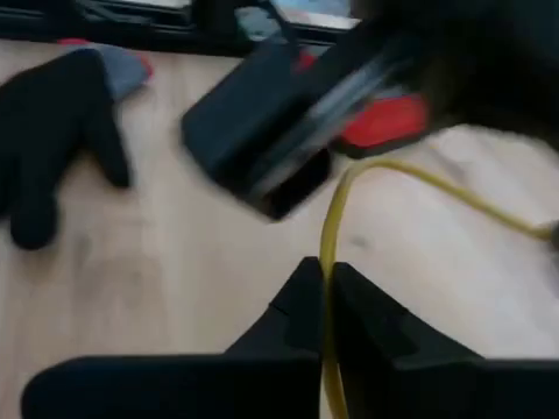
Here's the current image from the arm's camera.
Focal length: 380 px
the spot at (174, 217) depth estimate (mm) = 236
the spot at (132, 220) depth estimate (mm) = 227
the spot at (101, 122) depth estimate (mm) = 258
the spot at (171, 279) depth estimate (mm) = 205
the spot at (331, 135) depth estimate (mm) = 104
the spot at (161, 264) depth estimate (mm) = 210
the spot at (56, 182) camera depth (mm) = 227
